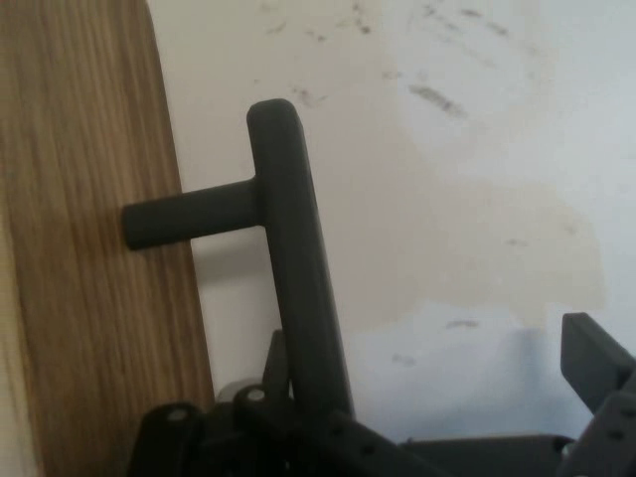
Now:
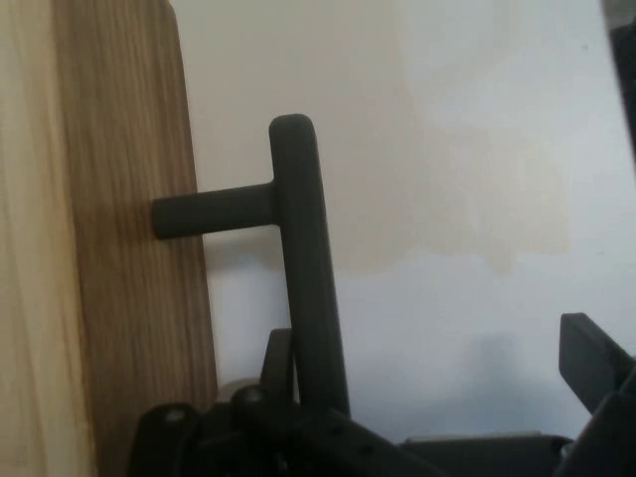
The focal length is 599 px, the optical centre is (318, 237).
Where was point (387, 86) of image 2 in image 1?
out of view
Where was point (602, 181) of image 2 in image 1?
out of view
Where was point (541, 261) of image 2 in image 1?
out of view
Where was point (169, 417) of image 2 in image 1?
on the gripper
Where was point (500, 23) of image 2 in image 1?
out of view
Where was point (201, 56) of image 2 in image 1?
out of view
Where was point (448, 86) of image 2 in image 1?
out of view
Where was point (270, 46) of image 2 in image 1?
out of view
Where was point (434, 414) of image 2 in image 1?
out of view
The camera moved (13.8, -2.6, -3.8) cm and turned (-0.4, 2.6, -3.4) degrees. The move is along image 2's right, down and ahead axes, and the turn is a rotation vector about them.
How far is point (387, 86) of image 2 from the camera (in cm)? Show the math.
In image 1: out of view, so can't triangulate
Depth by eye ≈ 26.1 cm
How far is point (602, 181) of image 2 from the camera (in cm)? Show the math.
In image 1: out of view, so can't triangulate
Depth by eye ≈ 24.8 cm
